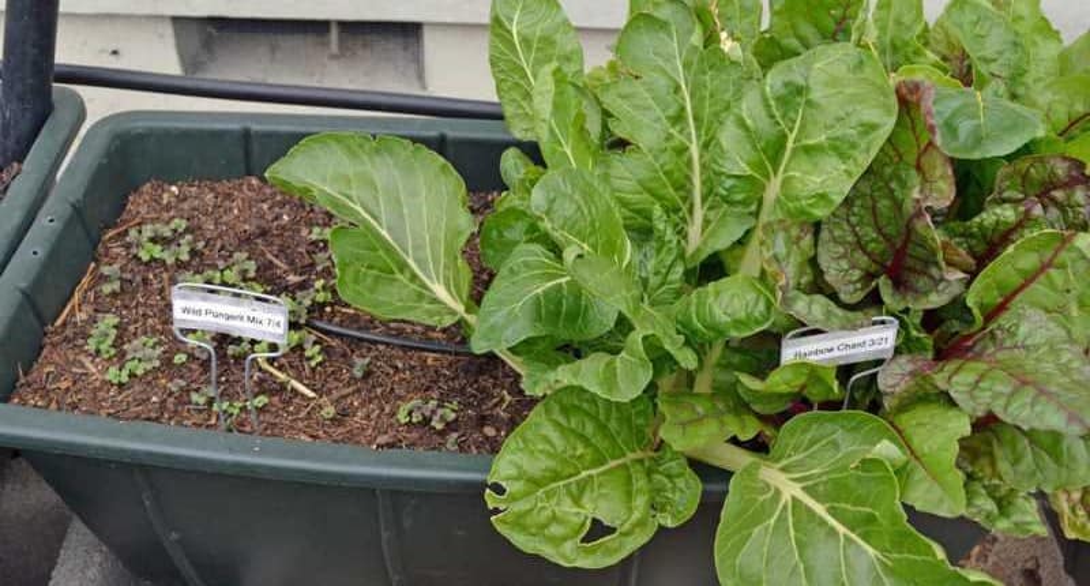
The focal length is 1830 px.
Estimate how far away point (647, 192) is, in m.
1.389
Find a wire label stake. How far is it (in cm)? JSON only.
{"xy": [230, 323], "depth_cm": 138.6}
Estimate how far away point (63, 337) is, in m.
1.478
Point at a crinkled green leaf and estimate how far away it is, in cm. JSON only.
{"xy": [807, 136], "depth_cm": 127.9}
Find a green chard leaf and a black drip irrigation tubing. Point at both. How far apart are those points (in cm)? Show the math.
Green chard leaf: at (894, 220), depth ≈ 131.8 cm
Black drip irrigation tubing: at (274, 91), depth ≈ 162.8 cm
Offset in the image plane ≈ 50.9 cm
Depth offset = 162.8 − 131.8 = 31.0 cm
Straight-line distance = √(offset in the image plane² + depth offset²) = √(50.9² + 31.0²) = 59.6 cm
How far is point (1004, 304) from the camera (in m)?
1.297
